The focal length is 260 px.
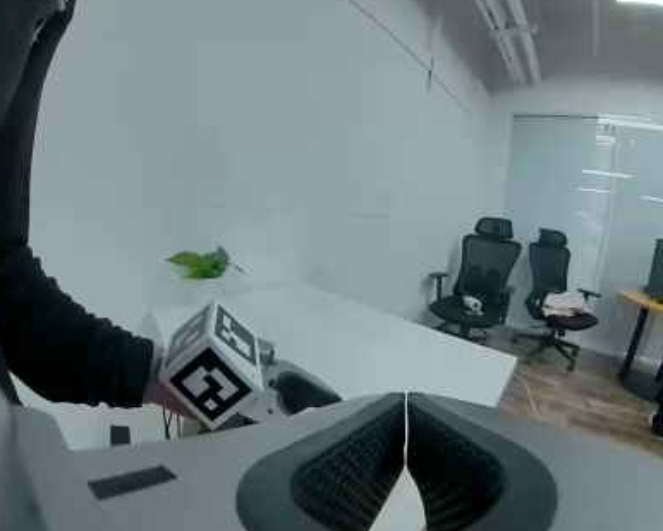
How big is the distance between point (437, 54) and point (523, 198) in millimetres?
1621

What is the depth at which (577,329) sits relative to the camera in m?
1.381

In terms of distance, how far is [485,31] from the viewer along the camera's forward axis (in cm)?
182.1

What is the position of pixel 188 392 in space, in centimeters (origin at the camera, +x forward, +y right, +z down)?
(20.1, -12.1, 10.0)

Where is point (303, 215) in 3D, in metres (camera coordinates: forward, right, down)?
(1.142, -0.125, -0.213)

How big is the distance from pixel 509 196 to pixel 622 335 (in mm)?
1854

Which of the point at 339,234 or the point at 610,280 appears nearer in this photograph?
the point at 339,234

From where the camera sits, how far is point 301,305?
2.993 feet

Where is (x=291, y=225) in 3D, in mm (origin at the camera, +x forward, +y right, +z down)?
(1118, -171, -164)

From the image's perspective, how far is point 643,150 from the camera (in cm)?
109.5

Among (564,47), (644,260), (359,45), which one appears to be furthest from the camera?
(564,47)

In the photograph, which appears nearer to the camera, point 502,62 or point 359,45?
point 359,45

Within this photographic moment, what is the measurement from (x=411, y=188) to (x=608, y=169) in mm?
1993

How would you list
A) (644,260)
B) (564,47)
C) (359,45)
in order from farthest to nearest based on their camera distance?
1. (564,47)
2. (644,260)
3. (359,45)

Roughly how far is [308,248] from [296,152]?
1.353ft

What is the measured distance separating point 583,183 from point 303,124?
8.182 ft

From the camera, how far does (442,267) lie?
207.1 centimetres

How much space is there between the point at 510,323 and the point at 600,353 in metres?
0.990

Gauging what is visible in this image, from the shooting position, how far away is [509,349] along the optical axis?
1876mm

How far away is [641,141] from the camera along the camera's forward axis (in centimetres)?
109.4

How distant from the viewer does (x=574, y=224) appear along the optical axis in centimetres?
171.5

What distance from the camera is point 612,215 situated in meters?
1.417

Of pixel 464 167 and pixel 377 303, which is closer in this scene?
pixel 377 303
